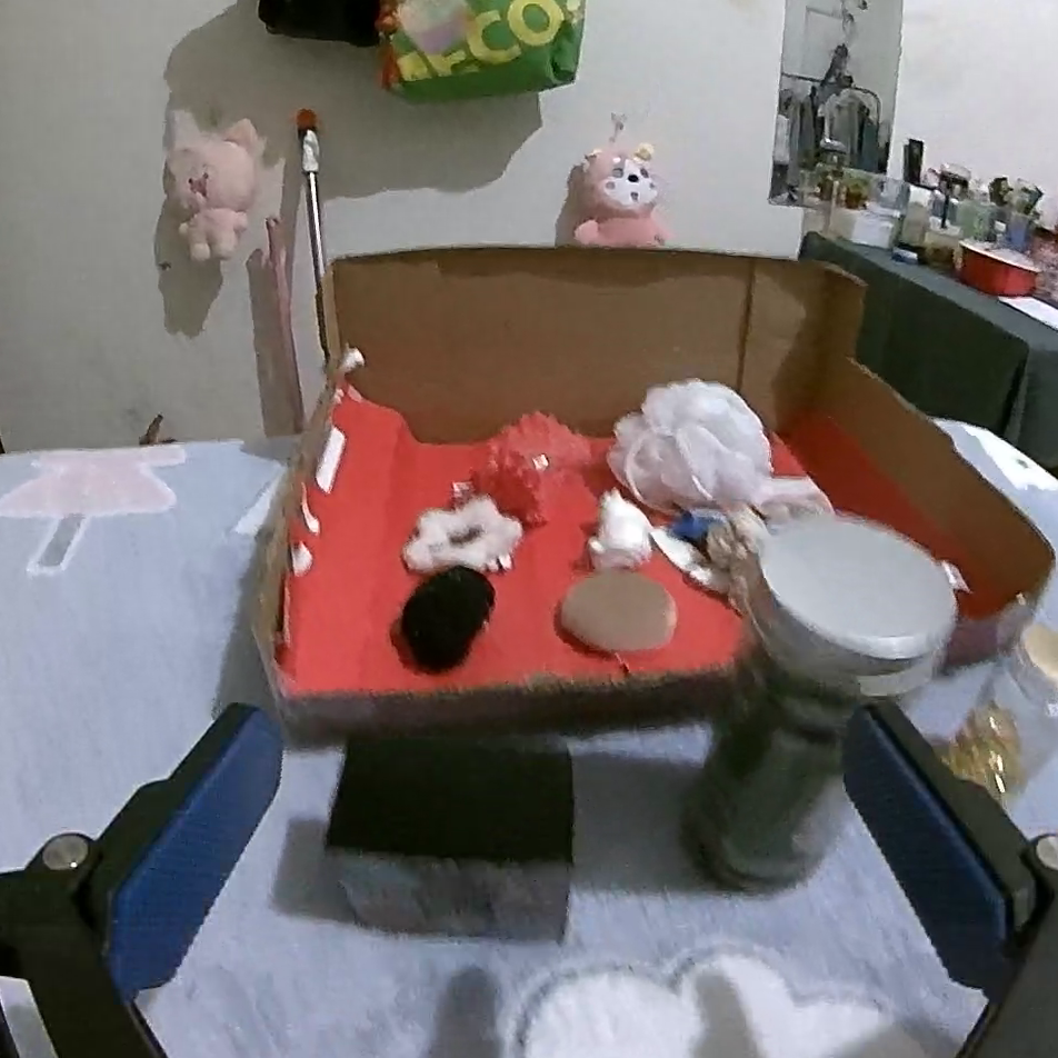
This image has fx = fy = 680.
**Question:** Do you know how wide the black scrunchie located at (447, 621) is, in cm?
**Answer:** Maybe 3.5 cm.

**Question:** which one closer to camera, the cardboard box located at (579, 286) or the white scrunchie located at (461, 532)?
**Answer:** The white scrunchie, by the look of it.

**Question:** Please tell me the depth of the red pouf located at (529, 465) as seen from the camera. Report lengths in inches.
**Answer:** Depth: 14.3 in.

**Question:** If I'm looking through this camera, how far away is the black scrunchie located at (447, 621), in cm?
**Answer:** The black scrunchie located at (447, 621) sits about 28.3 cm away.

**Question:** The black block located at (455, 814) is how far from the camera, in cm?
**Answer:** Its depth is about 17.1 cm.

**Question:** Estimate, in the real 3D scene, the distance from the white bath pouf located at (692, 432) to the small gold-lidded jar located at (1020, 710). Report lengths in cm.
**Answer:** Roughly 23.8 cm in a straight line.

